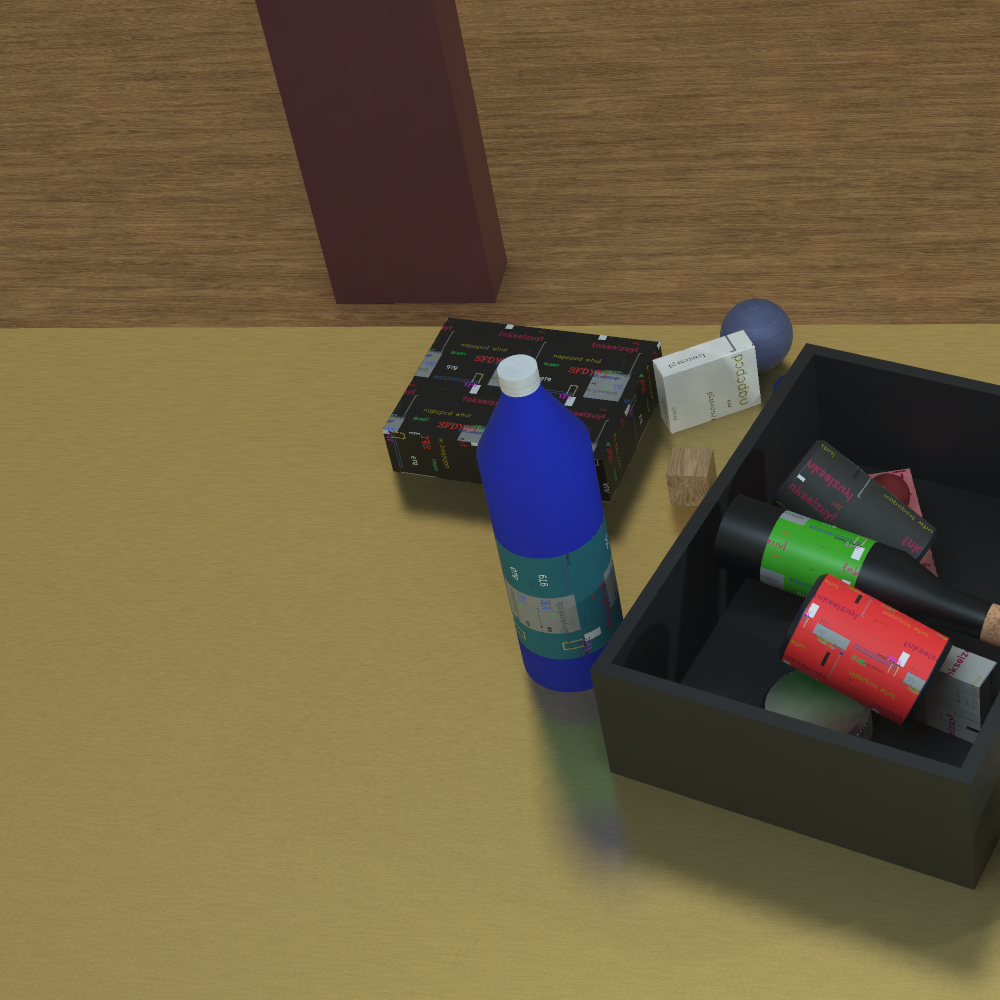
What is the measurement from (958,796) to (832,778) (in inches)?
3.92

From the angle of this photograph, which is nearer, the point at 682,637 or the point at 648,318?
the point at 682,637

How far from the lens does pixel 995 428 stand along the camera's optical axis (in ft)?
6.264

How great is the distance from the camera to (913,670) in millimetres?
1678

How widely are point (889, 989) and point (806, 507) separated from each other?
1.299 ft

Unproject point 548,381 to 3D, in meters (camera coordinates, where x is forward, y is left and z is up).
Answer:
(2.092, -0.044, 0.107)

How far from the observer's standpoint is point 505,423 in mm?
1721

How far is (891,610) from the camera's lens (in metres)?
1.708

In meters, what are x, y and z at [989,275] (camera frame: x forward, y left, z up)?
(3.522, -0.746, 0.342)

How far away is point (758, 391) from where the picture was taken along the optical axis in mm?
2092

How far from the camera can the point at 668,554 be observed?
181.1 centimetres

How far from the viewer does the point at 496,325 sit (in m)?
2.163

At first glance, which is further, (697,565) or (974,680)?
(697,565)

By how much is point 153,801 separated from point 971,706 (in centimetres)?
65.5

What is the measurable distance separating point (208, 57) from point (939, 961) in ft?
10.091

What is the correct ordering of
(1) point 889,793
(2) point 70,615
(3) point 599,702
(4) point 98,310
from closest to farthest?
1. (1) point 889,793
2. (3) point 599,702
3. (2) point 70,615
4. (4) point 98,310

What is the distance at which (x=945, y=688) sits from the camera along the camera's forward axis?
1751 mm
